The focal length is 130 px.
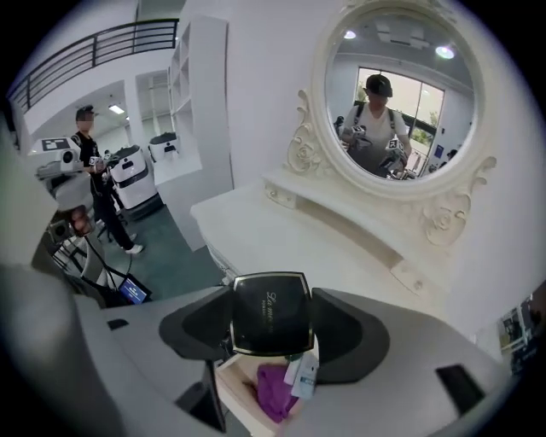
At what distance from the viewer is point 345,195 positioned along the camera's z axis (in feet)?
1.346

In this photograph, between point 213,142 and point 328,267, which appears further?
point 213,142

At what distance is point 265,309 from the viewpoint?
0.296 feet

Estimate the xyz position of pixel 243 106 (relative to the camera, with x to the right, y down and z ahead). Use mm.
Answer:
(-165, -699, 603)

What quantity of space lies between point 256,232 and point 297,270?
0.168m

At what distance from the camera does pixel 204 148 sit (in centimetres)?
79.2

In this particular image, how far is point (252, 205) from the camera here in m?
0.503

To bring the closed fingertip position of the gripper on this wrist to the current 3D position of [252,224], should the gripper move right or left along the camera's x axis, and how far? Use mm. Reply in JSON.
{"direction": "left", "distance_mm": 56}

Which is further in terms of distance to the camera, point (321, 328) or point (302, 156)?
point (302, 156)

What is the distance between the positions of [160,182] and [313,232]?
101.0cm

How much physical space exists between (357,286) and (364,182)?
0.997 ft

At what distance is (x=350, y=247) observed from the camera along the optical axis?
357 millimetres

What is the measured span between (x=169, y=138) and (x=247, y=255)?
2.148 meters

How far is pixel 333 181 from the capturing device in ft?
1.380

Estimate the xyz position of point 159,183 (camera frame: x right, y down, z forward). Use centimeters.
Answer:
(-77.1, -27.2, 70.0)

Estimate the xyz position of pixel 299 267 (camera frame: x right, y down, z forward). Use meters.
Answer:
(0.071, 0.110, 0.308)

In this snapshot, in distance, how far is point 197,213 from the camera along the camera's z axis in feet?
1.493

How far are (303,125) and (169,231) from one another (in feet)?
5.690

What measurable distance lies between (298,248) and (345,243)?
15.7 centimetres

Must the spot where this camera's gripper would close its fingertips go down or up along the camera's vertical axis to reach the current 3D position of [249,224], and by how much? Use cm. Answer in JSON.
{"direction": "up", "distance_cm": 4.8}

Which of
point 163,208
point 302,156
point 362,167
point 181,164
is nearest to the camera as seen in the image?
point 362,167

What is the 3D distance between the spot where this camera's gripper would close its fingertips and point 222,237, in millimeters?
300

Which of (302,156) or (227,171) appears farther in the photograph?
(227,171)

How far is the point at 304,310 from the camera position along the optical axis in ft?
0.292

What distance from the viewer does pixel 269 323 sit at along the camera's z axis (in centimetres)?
8.5

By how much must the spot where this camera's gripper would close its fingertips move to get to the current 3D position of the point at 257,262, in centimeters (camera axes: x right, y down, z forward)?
(-2.8, 4.5, 20.8)

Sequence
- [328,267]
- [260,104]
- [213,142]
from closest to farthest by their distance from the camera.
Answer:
[328,267]
[260,104]
[213,142]
